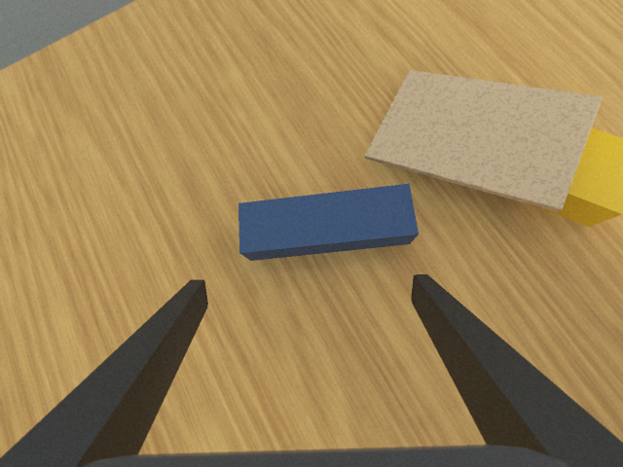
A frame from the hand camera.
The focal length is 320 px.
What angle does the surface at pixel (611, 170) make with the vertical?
90 deg

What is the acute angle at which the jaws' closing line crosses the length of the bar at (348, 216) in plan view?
4 deg

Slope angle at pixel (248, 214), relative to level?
0 deg

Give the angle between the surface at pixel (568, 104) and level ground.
14 deg

